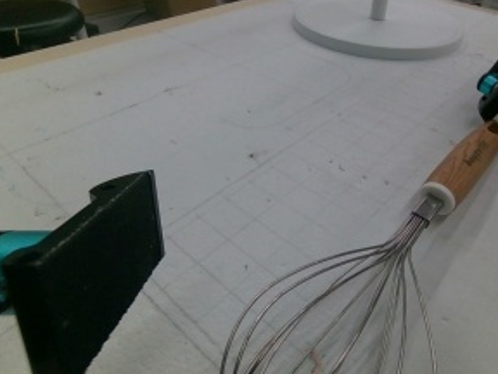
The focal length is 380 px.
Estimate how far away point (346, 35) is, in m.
0.410
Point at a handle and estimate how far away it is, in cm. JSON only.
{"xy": [452, 180], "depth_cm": 20.5}
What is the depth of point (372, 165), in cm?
24.9
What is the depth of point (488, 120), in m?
0.283
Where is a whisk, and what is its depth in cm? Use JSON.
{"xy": [329, 314], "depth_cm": 16.4}
